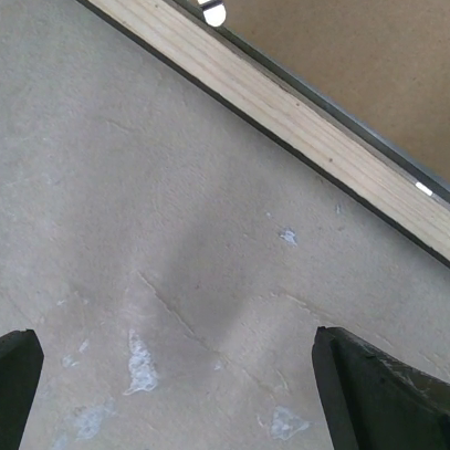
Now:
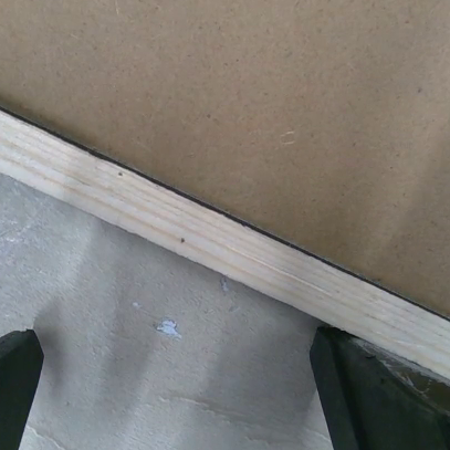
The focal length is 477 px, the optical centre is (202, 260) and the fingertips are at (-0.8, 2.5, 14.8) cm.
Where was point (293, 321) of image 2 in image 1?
[384, 246]
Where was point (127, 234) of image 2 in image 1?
[284, 152]
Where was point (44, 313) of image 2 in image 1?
[197, 210]
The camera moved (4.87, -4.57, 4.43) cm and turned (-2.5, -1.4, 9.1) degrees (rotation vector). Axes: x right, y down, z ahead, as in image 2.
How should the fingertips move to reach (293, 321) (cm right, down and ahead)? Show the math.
Same point in image 1: (384, 246)
Lens distortion: small
With the camera's turn undone = (384, 246) rotated by (2.5, 1.4, -9.1) degrees = (392, 195)
Disparity in y = 195 - 321 = -126 px
Pixels from centre = 195 - 260 = -65 px
Depth = (focal length * move down - pixels from centre * move ahead) / disparity = (477 * (-4.57) - (-65) * 4.43) / (-126) = (-2179.89 - (-287.95)) / (-126) = -1891.94 / (-126) = 15.0 cm
Right of the camera = (x - centre x) * depth / focal length = (293 - 202) * 15.0 / 477 = 2.9 cm
Down from the camera = (y - centre y) * depth / focal length = (321 - 260) * 15.0 / 477 = 1.9 cm
From the fingertips = (right, down, depth) - fingertips = (2.9, 1.9, 15.0) - (-0.8, 2.5, 14.8) = (3.7, -0.6, 0.2) cm
Is that point where the fingertips would close? maybe
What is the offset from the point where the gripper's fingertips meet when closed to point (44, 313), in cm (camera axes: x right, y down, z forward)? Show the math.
Same point in image 1: (197, 210)
Lens distortion: small
With the camera's turn undone = (197, 210) rotated by (2.5, 1.4, -9.1) degrees = (199, 189)
Disparity in x = 199 - 44 = 155 px
Pixels from centre = 199 - 202 = -3 px
Depth = (focal length * move right - pixels from centre * move ahead) / disparity = (477 * 4.87 - (-3) * 4.43) / 155 = (2322.99 - (-13.29)) / 155 = 2336.28 / 155 = 15.1 cm
Right of the camera = (x - centre x) * depth / focal length = (44 - 202) * 15.1 / 477 = -5.0 cm
Down from the camera = (y - centre y) * depth / focal length = (313 - 260) * 15.1 / 477 = 1.7 cm
From the fingertips = (right, down, depth) - fingertips = (-5.0, 1.7, 15.1) - (-0.8, 2.5, 14.8) = (-4.2, -0.8, 0.3) cm
Is that point where the fingertips would close? maybe
